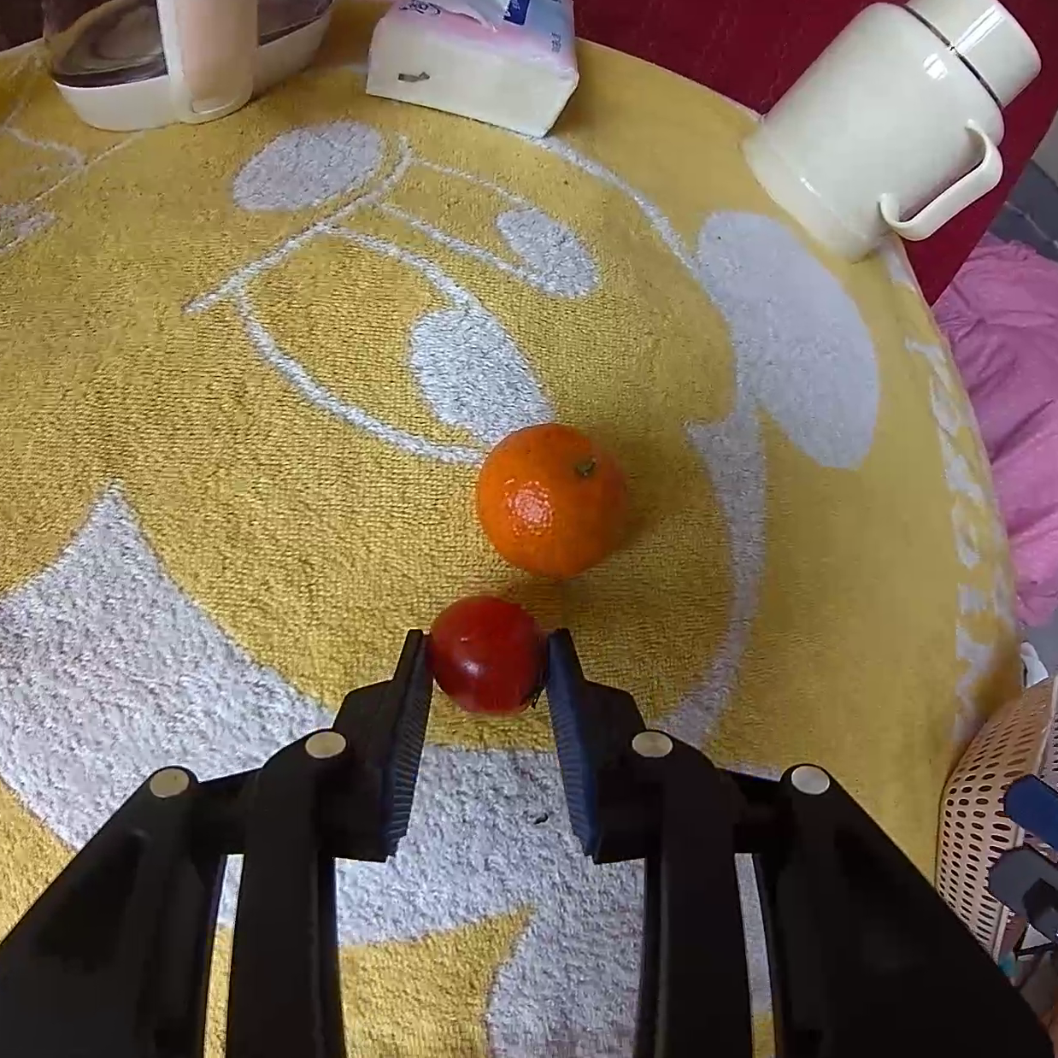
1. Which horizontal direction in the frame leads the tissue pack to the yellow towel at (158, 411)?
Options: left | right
left
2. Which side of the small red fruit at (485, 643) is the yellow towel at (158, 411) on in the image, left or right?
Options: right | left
left
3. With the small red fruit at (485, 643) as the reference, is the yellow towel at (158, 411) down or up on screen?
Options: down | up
up
